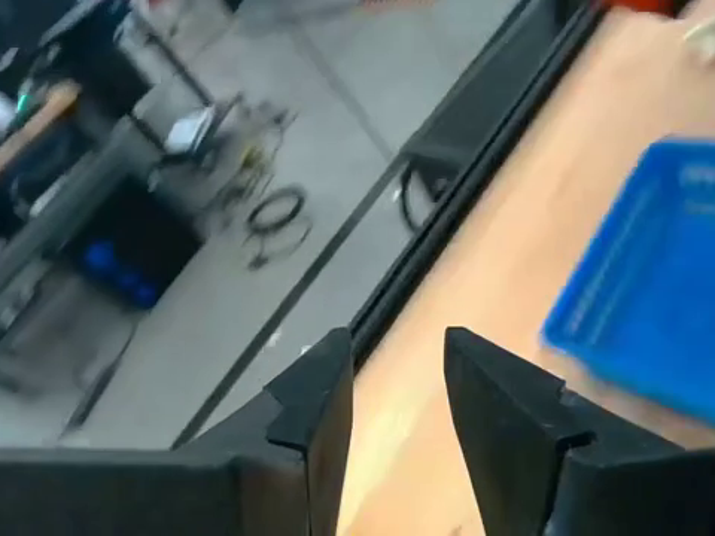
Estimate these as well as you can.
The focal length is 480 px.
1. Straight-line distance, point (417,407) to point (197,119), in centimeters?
303.2 centimeters
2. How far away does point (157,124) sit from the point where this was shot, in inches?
131.9 inches
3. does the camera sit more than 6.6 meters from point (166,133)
No
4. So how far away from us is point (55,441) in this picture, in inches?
77.4 inches
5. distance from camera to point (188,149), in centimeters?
279.7 centimeters
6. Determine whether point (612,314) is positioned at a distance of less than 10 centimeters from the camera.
No
